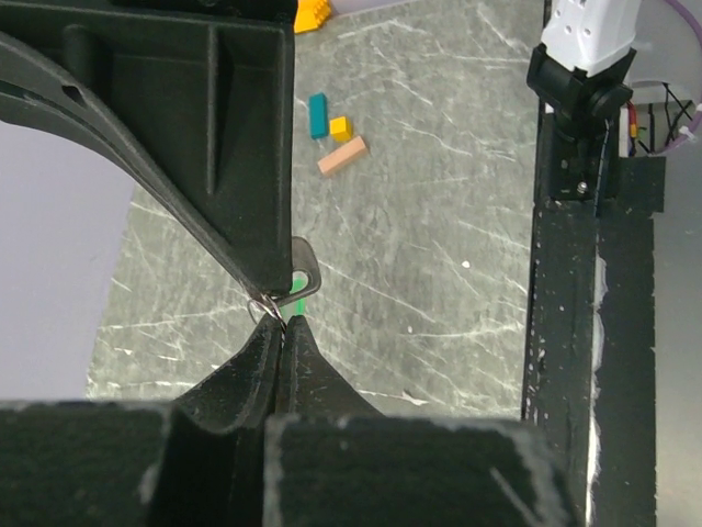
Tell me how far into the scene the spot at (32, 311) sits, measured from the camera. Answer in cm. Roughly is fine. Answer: 71
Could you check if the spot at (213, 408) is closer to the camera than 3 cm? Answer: No.
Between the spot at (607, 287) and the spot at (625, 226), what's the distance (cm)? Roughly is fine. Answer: 7
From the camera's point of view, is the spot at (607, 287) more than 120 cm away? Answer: No.
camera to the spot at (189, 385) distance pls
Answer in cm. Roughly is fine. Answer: 71
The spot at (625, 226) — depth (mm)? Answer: 546
